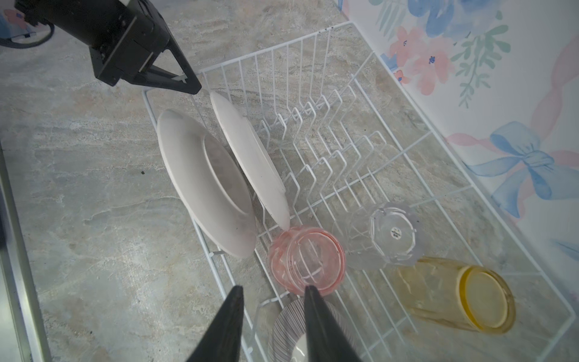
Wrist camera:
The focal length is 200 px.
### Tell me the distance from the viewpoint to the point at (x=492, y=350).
12.3 inches.

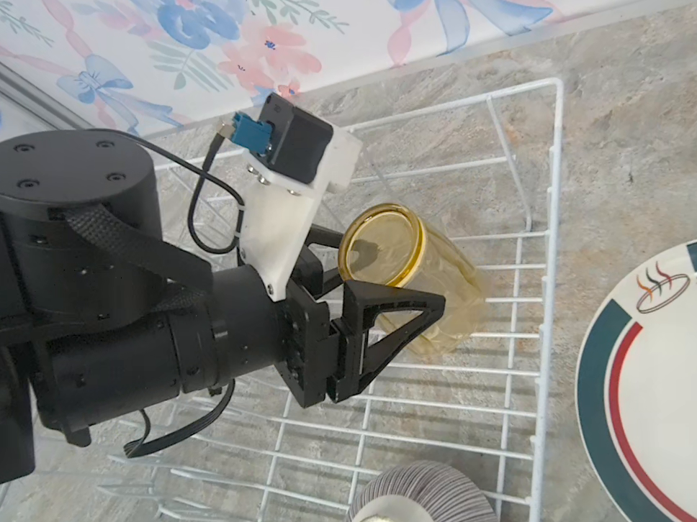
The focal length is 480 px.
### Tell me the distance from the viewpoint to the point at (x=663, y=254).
10.8 inches.

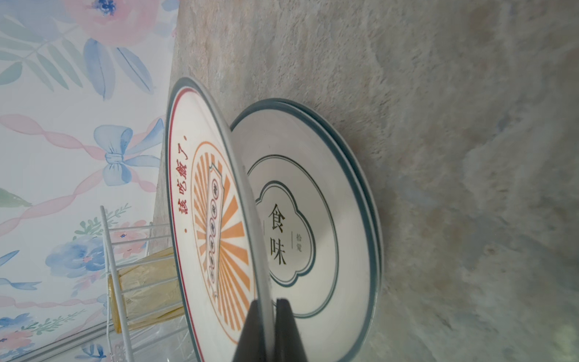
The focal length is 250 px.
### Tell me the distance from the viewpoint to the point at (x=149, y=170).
20.4 inches.

